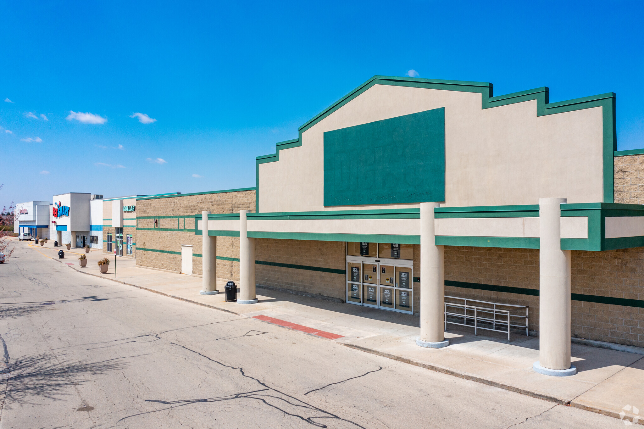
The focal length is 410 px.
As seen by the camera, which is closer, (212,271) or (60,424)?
(60,424)

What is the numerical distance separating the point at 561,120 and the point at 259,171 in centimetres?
1498

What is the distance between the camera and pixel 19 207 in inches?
3113

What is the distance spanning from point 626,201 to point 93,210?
6522 centimetres

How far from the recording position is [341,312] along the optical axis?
16.9 meters

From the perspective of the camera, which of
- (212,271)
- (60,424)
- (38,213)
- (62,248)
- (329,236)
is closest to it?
(60,424)

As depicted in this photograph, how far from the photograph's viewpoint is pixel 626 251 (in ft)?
37.0

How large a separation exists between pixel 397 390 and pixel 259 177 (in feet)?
51.9

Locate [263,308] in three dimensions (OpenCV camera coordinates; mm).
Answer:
(-2517, 4071, 17672)

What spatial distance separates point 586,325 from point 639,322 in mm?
1293

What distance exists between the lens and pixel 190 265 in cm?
2911

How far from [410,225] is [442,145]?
403 cm

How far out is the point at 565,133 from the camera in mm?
12031

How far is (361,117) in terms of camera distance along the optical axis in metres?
17.6

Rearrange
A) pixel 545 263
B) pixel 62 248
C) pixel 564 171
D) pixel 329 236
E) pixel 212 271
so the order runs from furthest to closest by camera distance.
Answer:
pixel 62 248
pixel 212 271
pixel 329 236
pixel 564 171
pixel 545 263

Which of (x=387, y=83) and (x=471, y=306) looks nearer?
(x=471, y=306)

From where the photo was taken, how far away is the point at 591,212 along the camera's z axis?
8.96 m

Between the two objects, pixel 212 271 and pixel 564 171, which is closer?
pixel 564 171

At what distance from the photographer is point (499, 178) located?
1334 centimetres

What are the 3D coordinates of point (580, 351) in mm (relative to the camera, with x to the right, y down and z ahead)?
(7201, 3804, 11344)

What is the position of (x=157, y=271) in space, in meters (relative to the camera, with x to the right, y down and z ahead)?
(-12.94, 4.47, 32.09)

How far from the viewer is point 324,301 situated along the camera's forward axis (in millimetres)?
19359

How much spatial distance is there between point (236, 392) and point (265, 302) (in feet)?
33.9
